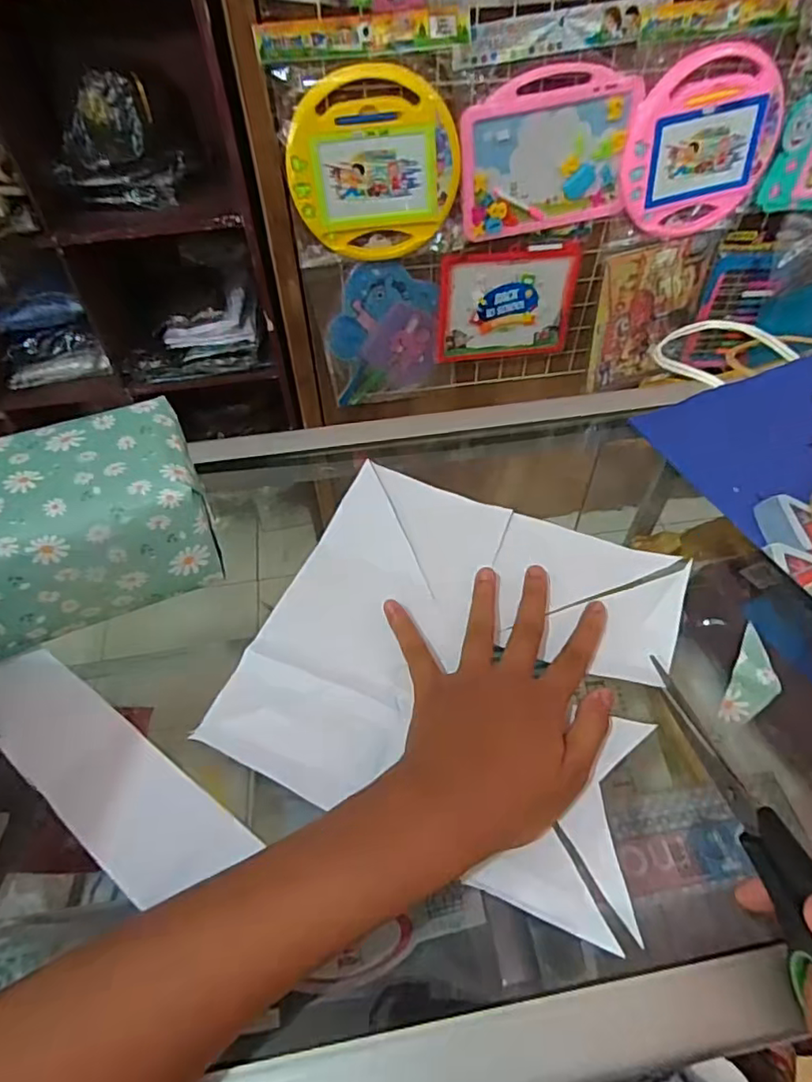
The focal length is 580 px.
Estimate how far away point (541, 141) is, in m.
0.989
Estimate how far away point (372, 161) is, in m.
0.971
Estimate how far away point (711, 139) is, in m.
1.003
